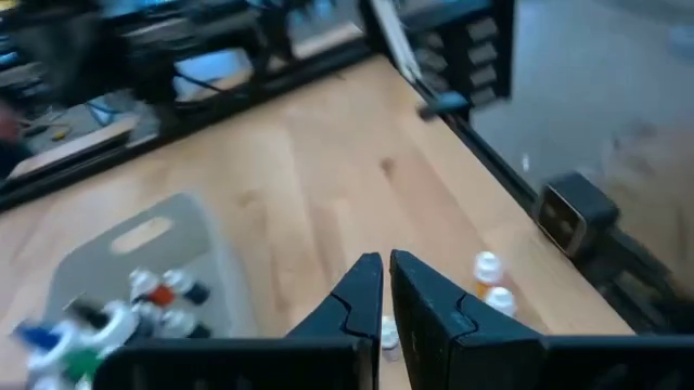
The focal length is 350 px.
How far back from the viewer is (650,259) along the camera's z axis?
215mm

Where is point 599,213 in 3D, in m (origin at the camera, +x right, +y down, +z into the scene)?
(0.164, 0.010, 0.229)

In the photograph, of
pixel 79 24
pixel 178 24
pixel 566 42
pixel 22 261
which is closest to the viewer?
pixel 79 24

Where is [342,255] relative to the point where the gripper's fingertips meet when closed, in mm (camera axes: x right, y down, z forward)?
(-17, 34, 223)

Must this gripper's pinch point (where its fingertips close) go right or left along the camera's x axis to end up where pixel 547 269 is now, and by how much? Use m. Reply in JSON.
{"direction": "right", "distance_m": 0.142}

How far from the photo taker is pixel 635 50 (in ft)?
5.38

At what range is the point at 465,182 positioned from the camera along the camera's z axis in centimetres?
34.8

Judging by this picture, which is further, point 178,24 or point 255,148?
point 255,148

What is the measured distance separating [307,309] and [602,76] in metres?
1.86

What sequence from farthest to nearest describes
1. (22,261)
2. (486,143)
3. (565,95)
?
(565,95) → (22,261) → (486,143)

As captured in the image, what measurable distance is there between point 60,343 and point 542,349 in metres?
0.29

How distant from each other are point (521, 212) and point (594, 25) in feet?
7.13

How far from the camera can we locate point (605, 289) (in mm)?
246

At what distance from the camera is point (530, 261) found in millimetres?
276

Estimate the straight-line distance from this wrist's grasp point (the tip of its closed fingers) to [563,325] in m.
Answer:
0.20

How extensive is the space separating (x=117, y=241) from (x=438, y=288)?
0.34 metres

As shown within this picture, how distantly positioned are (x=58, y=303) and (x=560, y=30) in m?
2.40

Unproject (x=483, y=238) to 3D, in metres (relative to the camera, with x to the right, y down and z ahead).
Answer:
(0.115, 0.035, 0.302)

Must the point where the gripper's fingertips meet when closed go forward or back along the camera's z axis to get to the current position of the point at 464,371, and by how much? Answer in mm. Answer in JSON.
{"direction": "back", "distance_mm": 54}

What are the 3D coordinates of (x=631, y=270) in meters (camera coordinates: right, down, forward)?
(0.181, 0.046, 0.223)

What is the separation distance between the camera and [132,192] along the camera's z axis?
51.8cm

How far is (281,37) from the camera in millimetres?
569

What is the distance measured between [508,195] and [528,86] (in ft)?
5.33

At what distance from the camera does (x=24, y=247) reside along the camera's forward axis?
0.50 meters

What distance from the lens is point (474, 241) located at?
11.93 inches

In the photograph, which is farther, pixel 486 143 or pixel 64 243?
pixel 64 243

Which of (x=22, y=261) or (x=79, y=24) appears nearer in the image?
(x=79, y=24)
